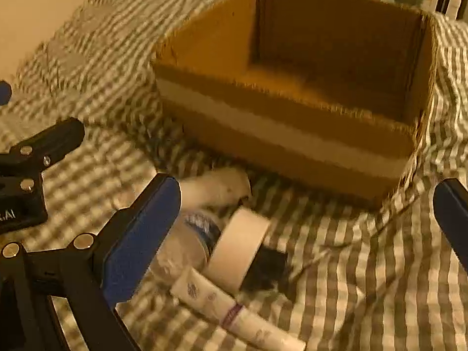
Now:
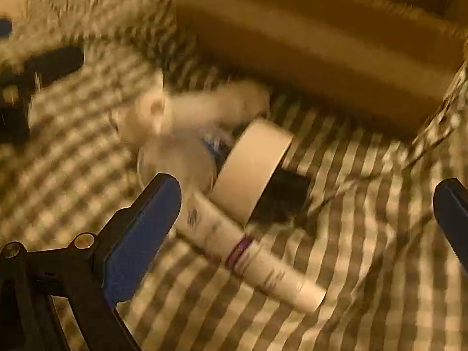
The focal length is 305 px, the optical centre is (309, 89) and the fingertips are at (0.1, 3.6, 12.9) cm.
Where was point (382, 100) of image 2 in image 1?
[348, 181]
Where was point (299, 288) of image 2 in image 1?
[284, 342]
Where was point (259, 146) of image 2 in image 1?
[243, 230]
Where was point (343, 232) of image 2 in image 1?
[319, 295]
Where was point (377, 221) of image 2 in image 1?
[348, 285]
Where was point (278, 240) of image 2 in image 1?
[264, 305]
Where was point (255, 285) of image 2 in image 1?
[247, 340]
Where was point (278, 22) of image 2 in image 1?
[252, 121]
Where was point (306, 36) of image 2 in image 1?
[277, 133]
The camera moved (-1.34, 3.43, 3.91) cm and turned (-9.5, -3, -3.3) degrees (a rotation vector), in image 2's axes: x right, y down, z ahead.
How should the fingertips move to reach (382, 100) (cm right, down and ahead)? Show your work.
Match in image 1: (348, 181)
Lens distortion: too large to triangulate
Depth by eye ~ 24.8 cm
Right of the camera ~ 6.1 cm
Down from the camera ~ 1.0 cm
Offset = (right, down, depth) - fingertips = (6.1, 1.0, 24.8) - (0.1, 3.6, 12.9) = (6.0, -2.6, 11.9) cm
Between the fingers? no
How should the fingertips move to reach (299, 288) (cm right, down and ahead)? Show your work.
Match in image 1: (284, 342)
Lens distortion: too large to triangulate
Depth by eye ~ 15.8 cm
Right of the camera ~ -0.6 cm
Down from the camera ~ 12.2 cm
Offset = (right, down, depth) - fingertips = (-0.6, 12.2, 15.8) - (0.1, 3.6, 12.9) = (-0.7, 8.6, 2.9) cm
Between the fingers? no
